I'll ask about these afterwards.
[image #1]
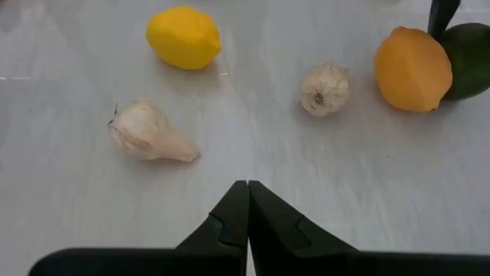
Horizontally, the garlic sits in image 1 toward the left.
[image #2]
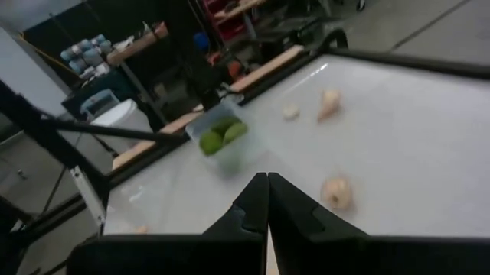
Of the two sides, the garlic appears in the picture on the right.
